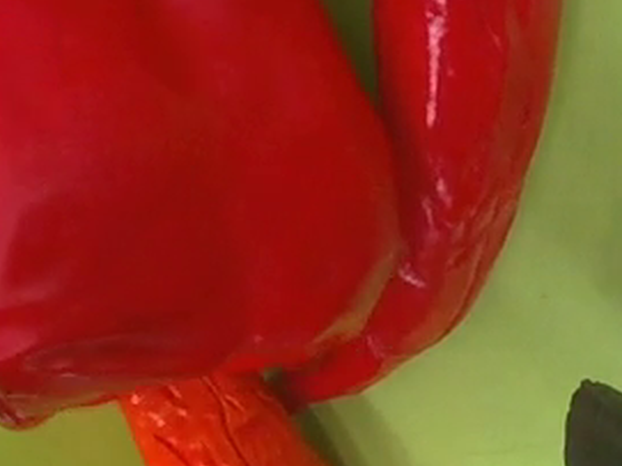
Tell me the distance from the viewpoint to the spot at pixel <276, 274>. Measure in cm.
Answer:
12.8 centimeters
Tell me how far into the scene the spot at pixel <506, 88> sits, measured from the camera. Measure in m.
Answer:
0.137 meters
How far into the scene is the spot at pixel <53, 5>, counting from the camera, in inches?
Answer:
4.9 inches
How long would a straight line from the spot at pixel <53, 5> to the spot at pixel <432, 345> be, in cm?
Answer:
8.7 centimeters
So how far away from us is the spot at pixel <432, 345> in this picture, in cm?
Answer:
17.4 centimeters
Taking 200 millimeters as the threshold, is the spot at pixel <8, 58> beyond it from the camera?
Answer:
no
